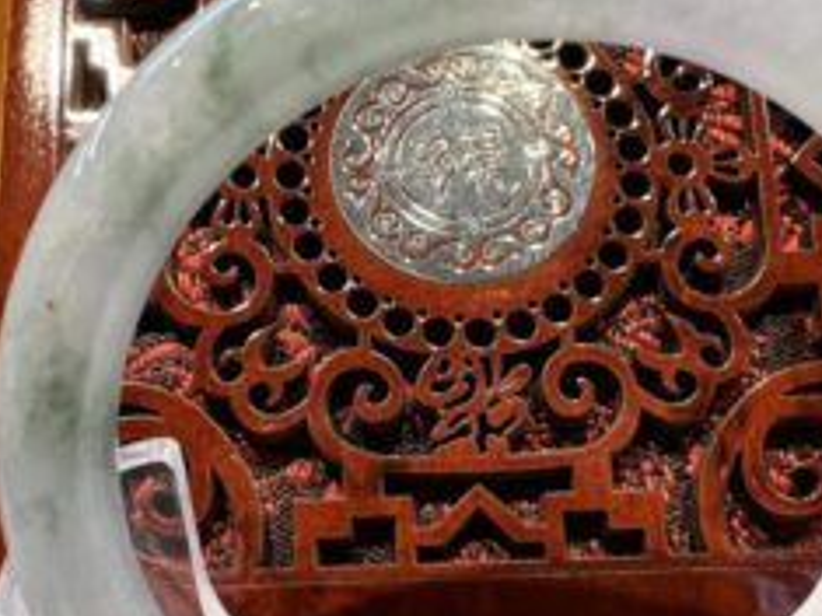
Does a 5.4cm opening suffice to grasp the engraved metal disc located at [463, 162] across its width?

Yes.

